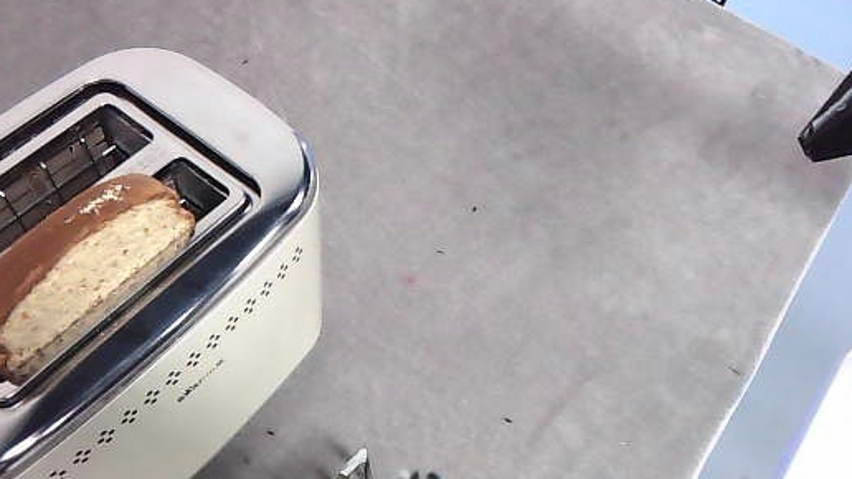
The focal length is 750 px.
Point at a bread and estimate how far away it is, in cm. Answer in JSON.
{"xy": [89, 255], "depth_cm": 31.9}
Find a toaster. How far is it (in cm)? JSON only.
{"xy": [47, 466], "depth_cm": 32.9}
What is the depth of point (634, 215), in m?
0.631
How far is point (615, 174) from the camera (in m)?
0.651
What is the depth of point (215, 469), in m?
0.498
